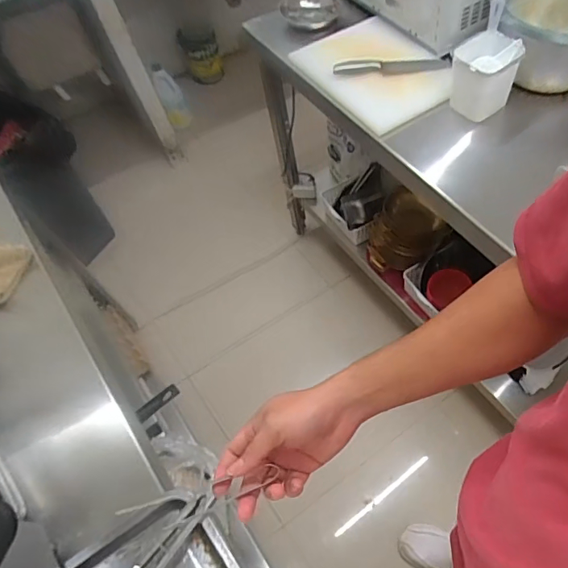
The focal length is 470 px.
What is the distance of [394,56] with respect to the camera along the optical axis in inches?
44.09

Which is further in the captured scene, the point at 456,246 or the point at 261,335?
the point at 261,335

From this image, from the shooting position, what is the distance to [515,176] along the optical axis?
0.99m

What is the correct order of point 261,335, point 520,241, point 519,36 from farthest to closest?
point 261,335 → point 519,36 → point 520,241

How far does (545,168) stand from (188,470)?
0.99 meters

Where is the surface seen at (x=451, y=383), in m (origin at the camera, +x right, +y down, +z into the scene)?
(0.169, 0.101, 0.435)

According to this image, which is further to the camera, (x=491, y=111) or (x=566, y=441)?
(x=491, y=111)

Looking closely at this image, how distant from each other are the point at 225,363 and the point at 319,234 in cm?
62.4

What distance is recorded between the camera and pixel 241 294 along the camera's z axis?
73.61 inches

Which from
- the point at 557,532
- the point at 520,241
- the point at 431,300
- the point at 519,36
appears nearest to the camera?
the point at 557,532

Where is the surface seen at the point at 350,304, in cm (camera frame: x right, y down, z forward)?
(29.0, 9.4, 190.6)

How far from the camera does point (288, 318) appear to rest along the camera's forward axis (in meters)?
1.89

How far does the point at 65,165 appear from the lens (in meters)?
1.83

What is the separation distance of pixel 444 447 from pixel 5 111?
75.80 inches

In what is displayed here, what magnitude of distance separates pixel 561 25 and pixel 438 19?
274mm

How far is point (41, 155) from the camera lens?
171.2 centimetres

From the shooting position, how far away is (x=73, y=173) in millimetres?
1884

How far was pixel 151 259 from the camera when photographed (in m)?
2.28

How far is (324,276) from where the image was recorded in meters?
1.90

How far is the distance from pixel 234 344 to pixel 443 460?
90.2 cm

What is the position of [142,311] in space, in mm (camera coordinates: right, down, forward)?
(-590, 143, 2228)

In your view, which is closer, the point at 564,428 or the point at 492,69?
the point at 564,428

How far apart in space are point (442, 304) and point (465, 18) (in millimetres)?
698
